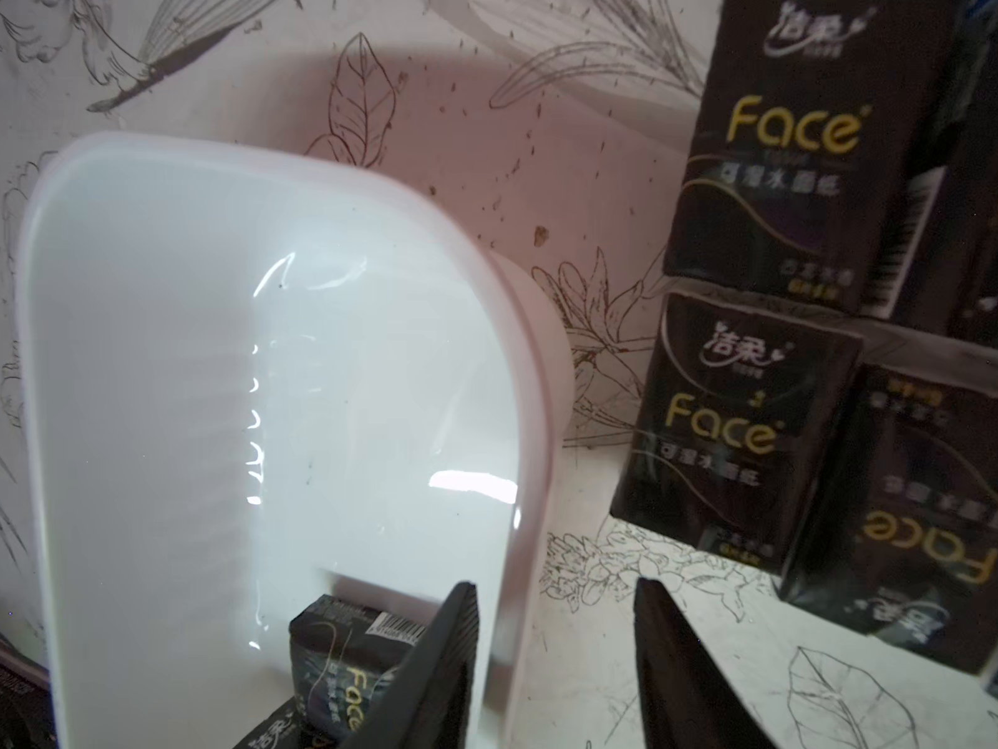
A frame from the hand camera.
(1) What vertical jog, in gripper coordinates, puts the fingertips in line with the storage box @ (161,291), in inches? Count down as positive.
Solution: -1.7
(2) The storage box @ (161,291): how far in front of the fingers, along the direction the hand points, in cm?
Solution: 8.0
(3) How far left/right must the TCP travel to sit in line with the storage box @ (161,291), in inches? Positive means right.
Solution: -5.6
